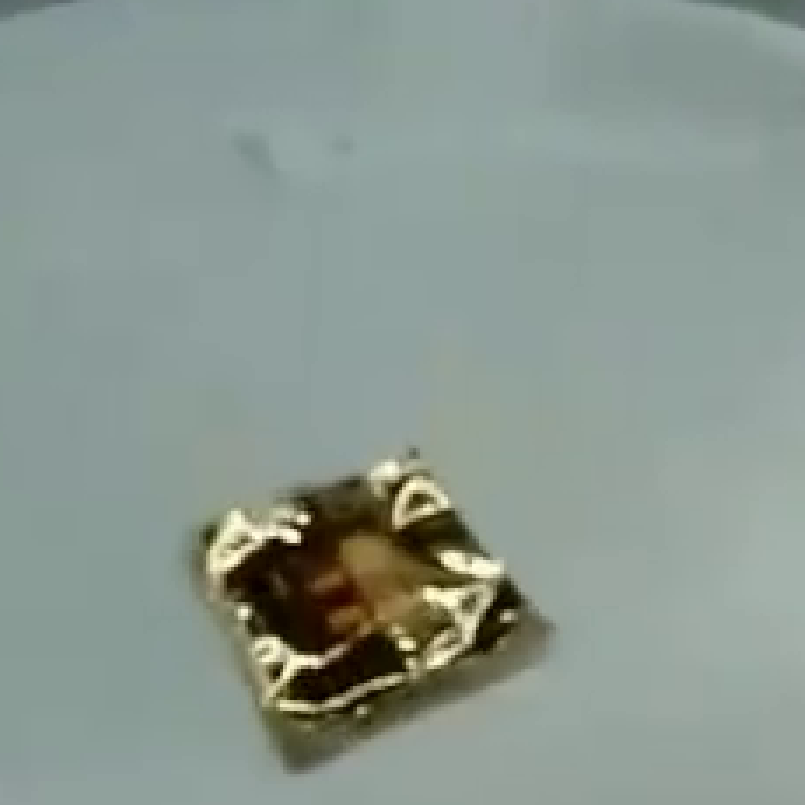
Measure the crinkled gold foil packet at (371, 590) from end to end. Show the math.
Physical size: about 6.1 cm
Edge pixels: (243, 649), (478, 541)
Size in pixels = sqrt((478 - 243)^2 + (649 - 541)^2) = 259 px
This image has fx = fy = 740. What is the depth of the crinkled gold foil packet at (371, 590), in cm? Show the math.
Depth = focal length * physical size / size in pixels = 740 * 6.1 / 259 = 17.4 cm
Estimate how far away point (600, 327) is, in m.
0.239
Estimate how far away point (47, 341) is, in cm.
22.3
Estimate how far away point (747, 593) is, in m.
0.171
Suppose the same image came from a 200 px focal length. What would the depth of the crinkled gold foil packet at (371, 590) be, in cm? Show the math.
Depth = focal length * physical size / size in pixels = 200 * 6.1 / 259 = 4.7 cm
